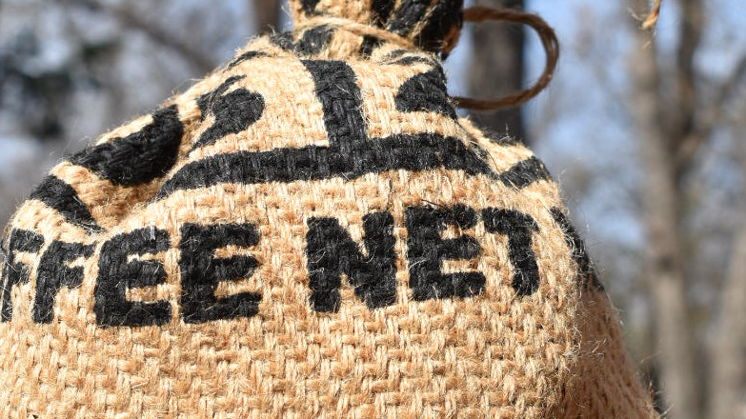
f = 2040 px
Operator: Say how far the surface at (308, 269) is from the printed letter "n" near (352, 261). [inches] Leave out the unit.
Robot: 0.5
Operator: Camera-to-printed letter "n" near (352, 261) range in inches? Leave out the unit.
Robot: 21.1
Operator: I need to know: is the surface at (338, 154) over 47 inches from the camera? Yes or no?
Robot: No
